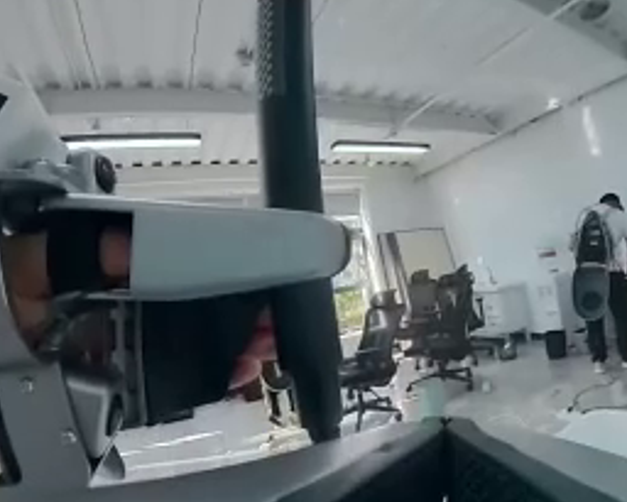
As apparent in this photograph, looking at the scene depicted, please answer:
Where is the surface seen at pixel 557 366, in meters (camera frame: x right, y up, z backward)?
(2.206, -1.136, -2.851)

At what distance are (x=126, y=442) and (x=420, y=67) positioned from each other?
14.349 feet

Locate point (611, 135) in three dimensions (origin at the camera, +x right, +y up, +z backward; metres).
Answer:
(2.842, 1.183, -2.721)

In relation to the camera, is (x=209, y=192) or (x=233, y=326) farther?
(x=209, y=192)

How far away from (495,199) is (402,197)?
150.5 cm

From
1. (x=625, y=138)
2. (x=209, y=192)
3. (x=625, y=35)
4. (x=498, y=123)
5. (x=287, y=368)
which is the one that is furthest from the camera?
(x=209, y=192)

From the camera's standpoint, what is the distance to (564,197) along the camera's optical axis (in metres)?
3.313

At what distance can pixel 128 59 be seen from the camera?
252.1 centimetres

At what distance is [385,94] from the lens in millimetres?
3345

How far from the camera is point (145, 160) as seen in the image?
4494 mm

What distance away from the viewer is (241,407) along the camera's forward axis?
4.126 metres

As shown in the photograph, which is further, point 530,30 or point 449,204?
point 449,204

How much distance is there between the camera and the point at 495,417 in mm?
2304

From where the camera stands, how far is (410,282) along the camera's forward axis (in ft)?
15.576

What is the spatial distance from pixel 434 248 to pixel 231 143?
10.174 ft

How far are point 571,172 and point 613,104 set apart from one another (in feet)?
2.840

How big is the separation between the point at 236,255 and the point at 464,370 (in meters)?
3.692

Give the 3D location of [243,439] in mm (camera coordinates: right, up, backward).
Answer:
(-661, -1581, -3105)

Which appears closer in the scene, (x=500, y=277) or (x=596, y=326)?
(x=596, y=326)

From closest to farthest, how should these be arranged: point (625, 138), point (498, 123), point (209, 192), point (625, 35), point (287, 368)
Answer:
point (287, 368), point (625, 35), point (625, 138), point (498, 123), point (209, 192)

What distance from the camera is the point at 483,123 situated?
3912mm

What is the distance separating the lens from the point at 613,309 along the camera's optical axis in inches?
92.22

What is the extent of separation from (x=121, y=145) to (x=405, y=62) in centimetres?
242.4
